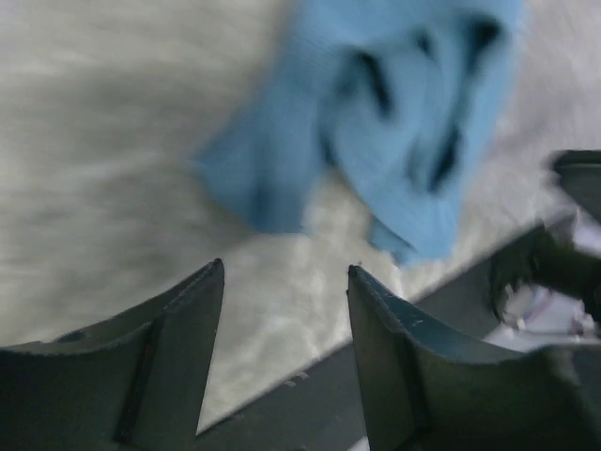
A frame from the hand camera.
How far off is the surface at (395, 35) from whoever took this picture? Tell me briefly.
The surface at (395, 35) sits 0.162 metres from the camera.

Camera-to-surface at (548, 64) range? Answer in a sentence.
The camera is separated from the surface at (548, 64) by 0.341 metres.

How far is the surface at (311, 78) from the surface at (359, 162)? Answer in a sentence.
A straight line from the surface at (311, 78) to the surface at (359, 162) would be 0.044 metres long.

How much depth separates the surface at (157, 395) from the surface at (359, 162)? Answer in a sentence.
Seen from the camera, the surface at (359, 162) lies further off than the surface at (157, 395) by about 0.093 metres.

What's the distance to the surface at (160, 406) from the camera position? Answer in a sentence.
The surface at (160, 406) lies at roughly 0.085 metres from the camera.

Report the depth value at the surface at (403, 334). Answer in a sentence.
As far as I can tell, the surface at (403, 334) is 0.080 metres from the camera.

How far does the camera sit from the surface at (311, 78)? Answer in a sentence.
As far as I can tell, the surface at (311, 78) is 0.157 metres from the camera.

How much distance lies between the surface at (395, 35) and the surface at (548, 64), point to point? Answer in a sentence.
Measured in 3D, the distance from the surface at (395, 35) to the surface at (548, 64) is 0.271 metres.

